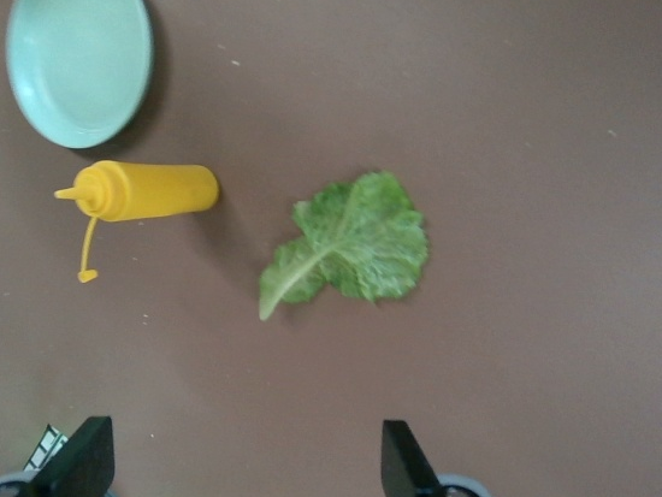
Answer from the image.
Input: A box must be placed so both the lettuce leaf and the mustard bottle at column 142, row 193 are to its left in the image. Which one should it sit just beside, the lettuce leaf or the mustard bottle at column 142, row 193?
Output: the lettuce leaf
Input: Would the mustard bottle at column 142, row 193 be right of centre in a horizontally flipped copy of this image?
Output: yes
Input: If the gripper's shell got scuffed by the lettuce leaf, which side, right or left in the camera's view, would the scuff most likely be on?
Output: right
